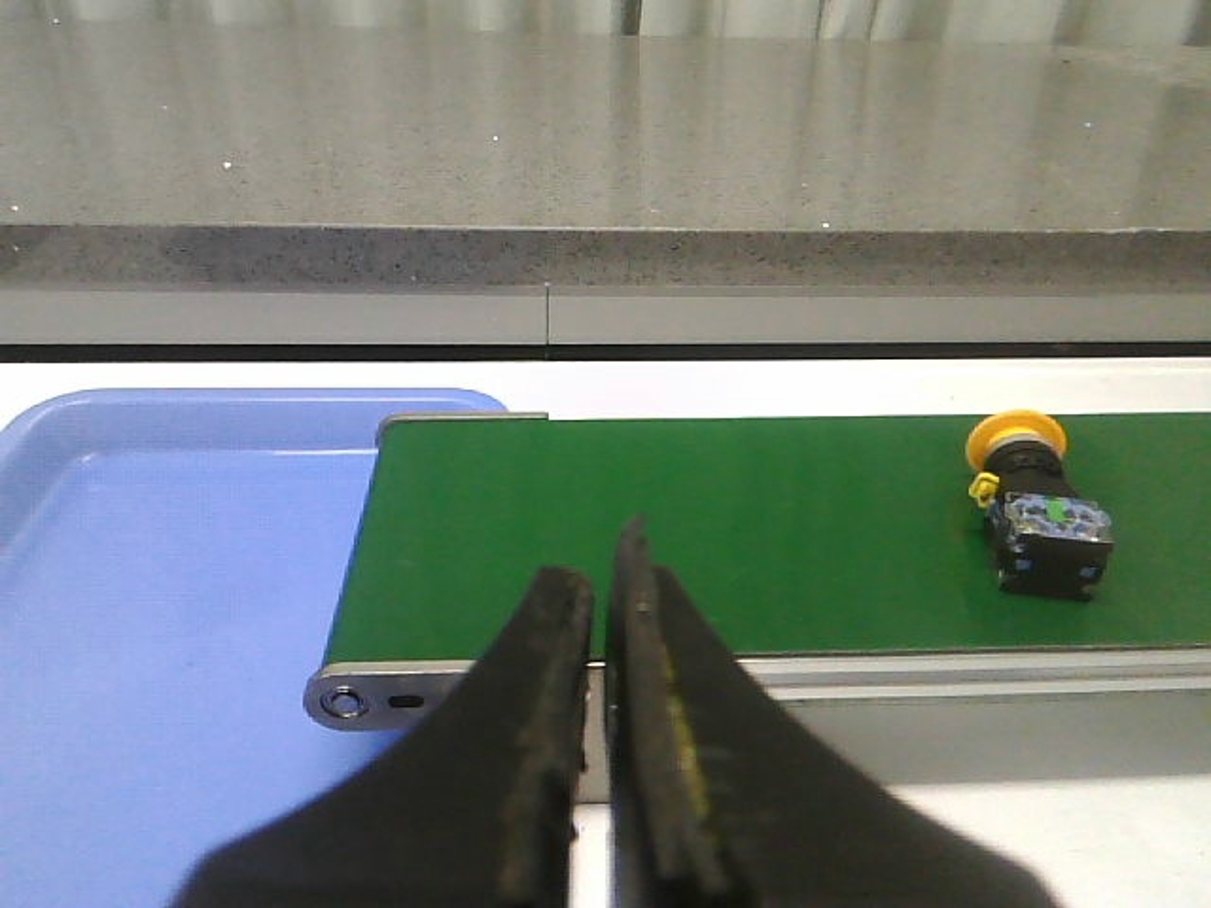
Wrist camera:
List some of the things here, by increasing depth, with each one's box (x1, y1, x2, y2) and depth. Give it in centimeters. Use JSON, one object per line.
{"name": "green board", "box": [325, 414, 1211, 664], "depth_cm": 37.1}
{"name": "blue plastic tray", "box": [0, 390, 501, 908], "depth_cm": 44.6}

